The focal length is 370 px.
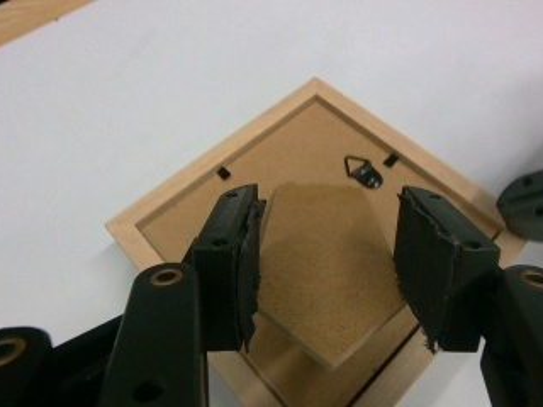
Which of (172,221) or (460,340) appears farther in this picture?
(172,221)

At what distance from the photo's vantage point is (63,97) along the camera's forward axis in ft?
0.78

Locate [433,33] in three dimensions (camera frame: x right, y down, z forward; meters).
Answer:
(0.109, -0.114, 0.239)

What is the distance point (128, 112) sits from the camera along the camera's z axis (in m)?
0.23

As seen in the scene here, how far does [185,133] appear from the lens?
0.701ft

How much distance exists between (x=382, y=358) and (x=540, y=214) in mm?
70

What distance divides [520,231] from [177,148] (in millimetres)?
168

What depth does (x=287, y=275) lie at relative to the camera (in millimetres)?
94

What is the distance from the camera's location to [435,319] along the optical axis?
0.07 m

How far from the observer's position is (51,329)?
16.5 centimetres

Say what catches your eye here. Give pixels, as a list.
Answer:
- metal hanger (363, 170)

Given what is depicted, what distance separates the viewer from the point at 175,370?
48 mm

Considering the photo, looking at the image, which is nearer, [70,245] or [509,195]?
[509,195]

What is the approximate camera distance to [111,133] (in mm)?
219

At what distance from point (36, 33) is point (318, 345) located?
0.30 metres

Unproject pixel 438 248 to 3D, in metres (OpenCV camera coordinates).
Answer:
(0.033, 0.009, 0.070)

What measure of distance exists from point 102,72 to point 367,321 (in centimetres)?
23.7

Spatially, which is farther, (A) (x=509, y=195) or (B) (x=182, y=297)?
(A) (x=509, y=195)
